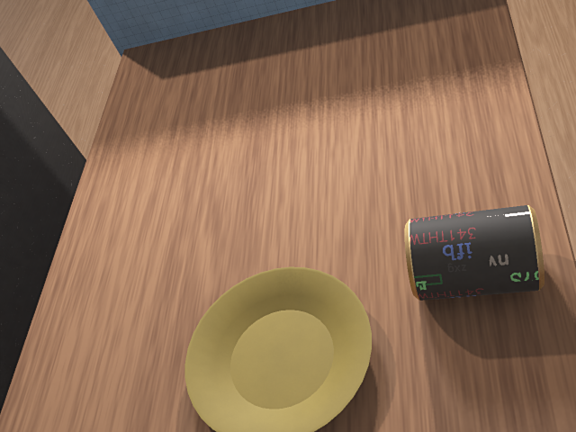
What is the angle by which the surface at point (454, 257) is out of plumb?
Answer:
Approx. 52 deg.
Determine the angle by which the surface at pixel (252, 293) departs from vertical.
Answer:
Approx. 62 deg.
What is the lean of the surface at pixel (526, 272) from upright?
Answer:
Approx. 22 deg.
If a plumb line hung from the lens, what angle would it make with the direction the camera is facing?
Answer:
Approx. 43 deg.
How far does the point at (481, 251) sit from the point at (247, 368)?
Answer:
Approx. 23.8 cm.
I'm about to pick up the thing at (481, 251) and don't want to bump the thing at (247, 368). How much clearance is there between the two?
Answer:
Approx. 4.5 cm.
